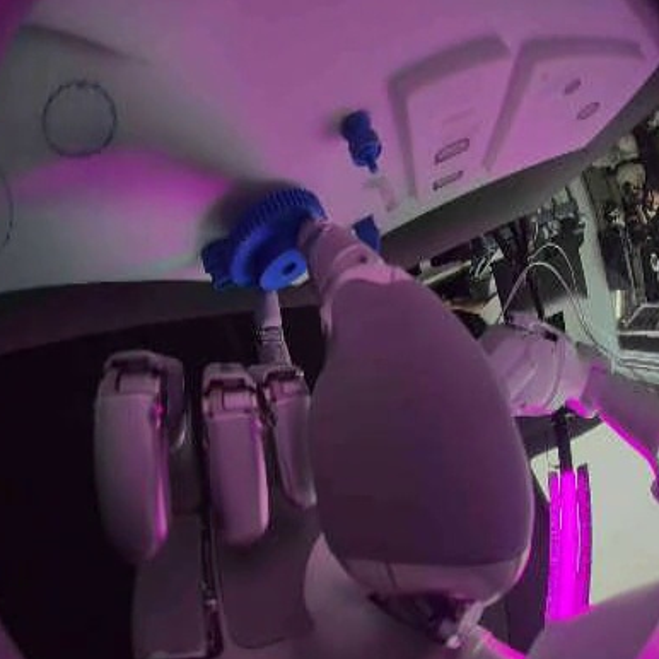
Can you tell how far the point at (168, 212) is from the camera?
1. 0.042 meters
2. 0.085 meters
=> 2. 0.085 meters
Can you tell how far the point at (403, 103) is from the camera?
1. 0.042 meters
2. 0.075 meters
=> 2. 0.075 meters
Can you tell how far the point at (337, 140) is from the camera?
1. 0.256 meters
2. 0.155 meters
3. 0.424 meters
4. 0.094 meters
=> 4. 0.094 meters
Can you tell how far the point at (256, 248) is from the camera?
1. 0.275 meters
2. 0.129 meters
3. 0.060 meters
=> 2. 0.129 meters
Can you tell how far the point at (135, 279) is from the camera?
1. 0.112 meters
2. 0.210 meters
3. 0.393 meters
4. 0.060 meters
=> 1. 0.112 meters
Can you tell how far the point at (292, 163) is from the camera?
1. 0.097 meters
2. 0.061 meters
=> 1. 0.097 meters
